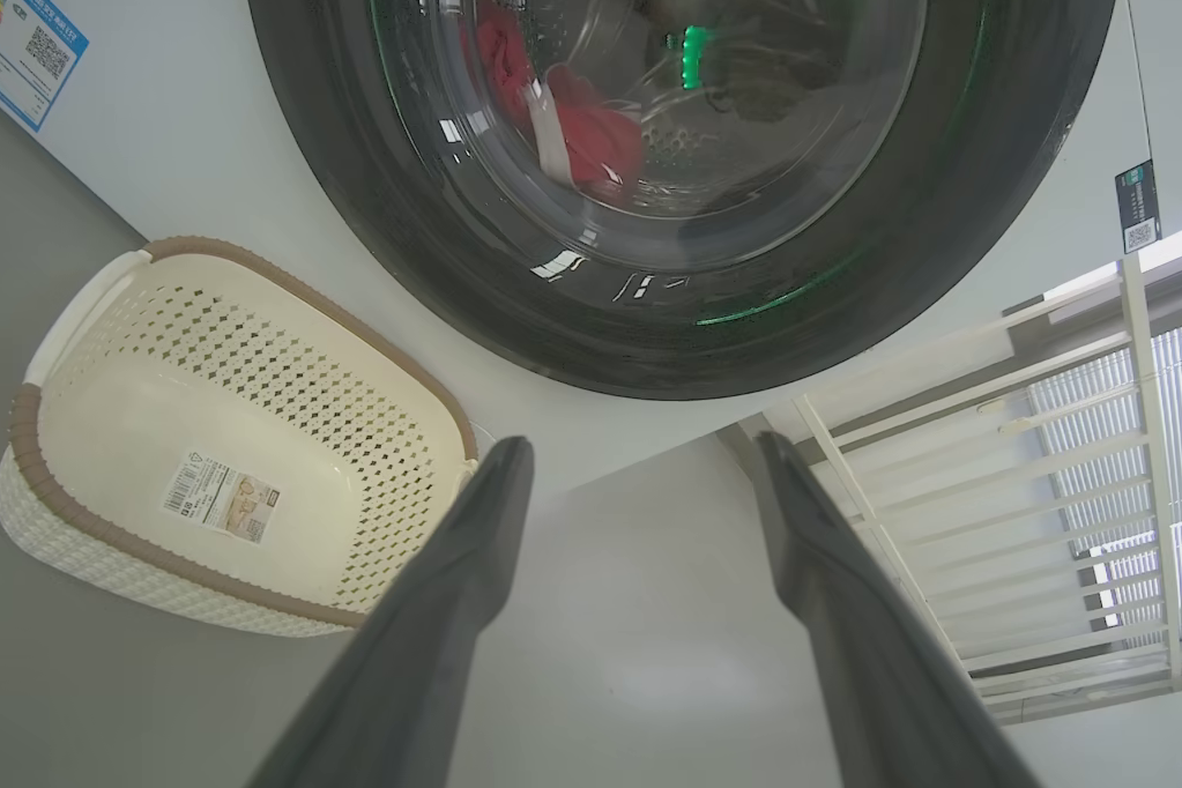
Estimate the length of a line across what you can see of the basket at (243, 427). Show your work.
True size ≈ 24.6 cm
Endpoints: (135, 598), (325, 299)
Size in pixels = √((325 − 135)² + (598 − 299)²) = 354 px
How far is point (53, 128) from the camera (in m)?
0.407
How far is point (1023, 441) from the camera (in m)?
1.689
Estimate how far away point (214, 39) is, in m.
0.363
